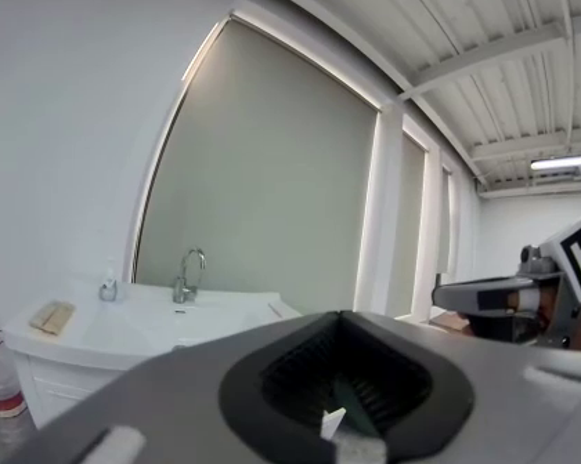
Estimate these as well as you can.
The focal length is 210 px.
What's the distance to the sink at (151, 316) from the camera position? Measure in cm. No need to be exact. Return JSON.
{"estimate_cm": 76}

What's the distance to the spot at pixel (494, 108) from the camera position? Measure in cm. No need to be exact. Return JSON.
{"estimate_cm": 141}

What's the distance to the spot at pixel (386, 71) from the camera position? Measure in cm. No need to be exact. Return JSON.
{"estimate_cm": 137}

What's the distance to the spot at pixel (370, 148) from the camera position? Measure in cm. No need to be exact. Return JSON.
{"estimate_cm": 170}

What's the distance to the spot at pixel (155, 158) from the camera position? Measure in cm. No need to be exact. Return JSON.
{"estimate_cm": 96}

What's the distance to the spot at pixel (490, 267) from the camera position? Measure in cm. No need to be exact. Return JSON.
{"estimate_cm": 270}

